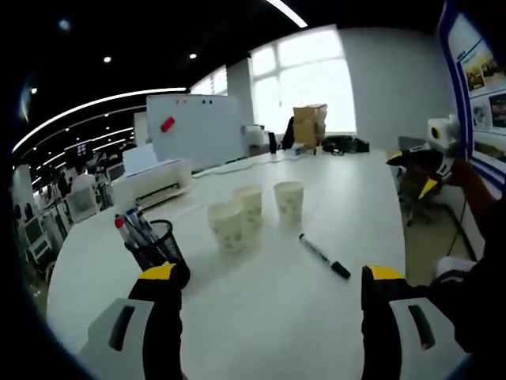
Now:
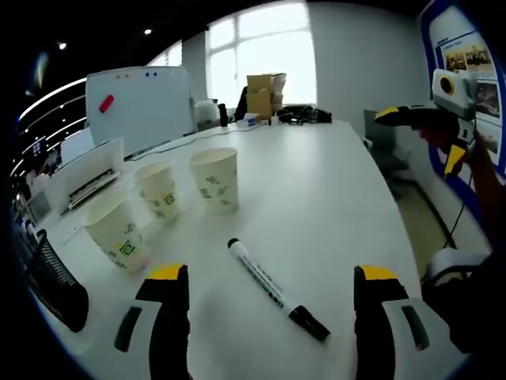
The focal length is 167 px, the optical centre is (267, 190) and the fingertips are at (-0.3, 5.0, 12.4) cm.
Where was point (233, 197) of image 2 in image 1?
[299, 213]
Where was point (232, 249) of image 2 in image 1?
[301, 240]
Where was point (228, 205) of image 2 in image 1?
[295, 217]
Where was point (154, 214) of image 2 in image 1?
[247, 220]
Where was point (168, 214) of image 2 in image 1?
[257, 220]
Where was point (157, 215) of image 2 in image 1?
[249, 220]
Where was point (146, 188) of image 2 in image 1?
[245, 203]
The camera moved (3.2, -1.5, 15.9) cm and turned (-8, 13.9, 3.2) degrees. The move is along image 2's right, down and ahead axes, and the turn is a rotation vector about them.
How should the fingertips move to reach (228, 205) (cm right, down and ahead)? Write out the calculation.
Same point in image 1: (295, 217)
Lens distortion: too large to triangulate
Estimated depth ≈ 23.4 cm
Right of the camera = (x − centre x) × depth / focal length = (228 − 267) × 23.4 / 167 = -5.5 cm
Down from the camera = (y − centre y) × depth / focal length = (205 − 190) × 23.4 / 167 = 2.1 cm
From the fingertips = (right, down, depth) − fingertips = (-5.5, 2.1, 23.4) − (-0.3, 5.0, 12.4) = (-5.2, -2.9, 11.0) cm
If I closed now, would that point be between the fingertips? no
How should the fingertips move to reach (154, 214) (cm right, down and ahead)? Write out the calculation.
Same point in image 1: (247, 220)
Lens distortion: too large to triangulate
Estimated depth ≈ 20.5 cm
Right of the camera ≈ -16.8 cm
Down from the camera ≈ 3.6 cm
From the fingertips = (right, down, depth) − fingertips = (-16.8, 3.6, 20.5) − (-0.3, 5.0, 12.4) = (-16.5, -1.4, 8.1) cm
If I closed now, would that point be between the fingertips? no
